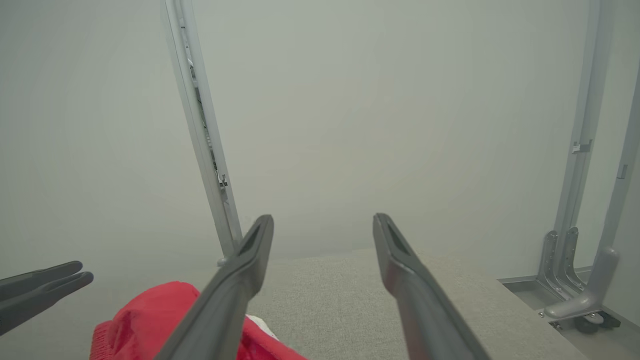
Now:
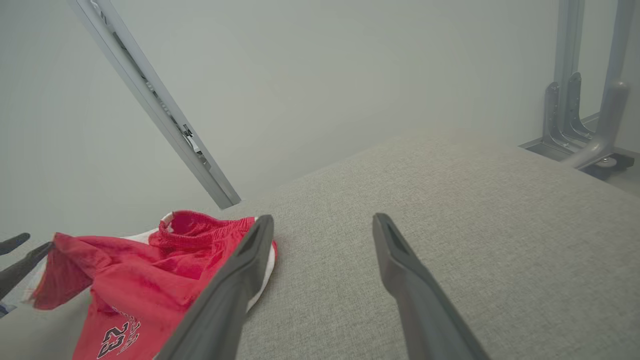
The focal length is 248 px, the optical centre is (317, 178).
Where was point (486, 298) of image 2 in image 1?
out of view
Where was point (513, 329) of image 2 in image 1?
out of view
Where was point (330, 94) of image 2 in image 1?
[355, 185]
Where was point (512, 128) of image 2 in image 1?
[510, 260]
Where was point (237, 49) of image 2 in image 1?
[290, 129]
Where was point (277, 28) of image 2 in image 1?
[327, 123]
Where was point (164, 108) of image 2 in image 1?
[209, 155]
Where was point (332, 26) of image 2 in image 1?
[372, 134]
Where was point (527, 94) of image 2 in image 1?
[528, 233]
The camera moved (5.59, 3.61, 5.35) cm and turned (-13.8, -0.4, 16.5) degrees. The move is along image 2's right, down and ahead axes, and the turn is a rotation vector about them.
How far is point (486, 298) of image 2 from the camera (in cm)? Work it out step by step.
In image 1: out of view, so can't triangulate
Estimated depth ≈ 14.7 cm
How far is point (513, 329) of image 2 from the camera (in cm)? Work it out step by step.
In image 1: out of view, so can't triangulate
Estimated depth ≈ 13.0 cm
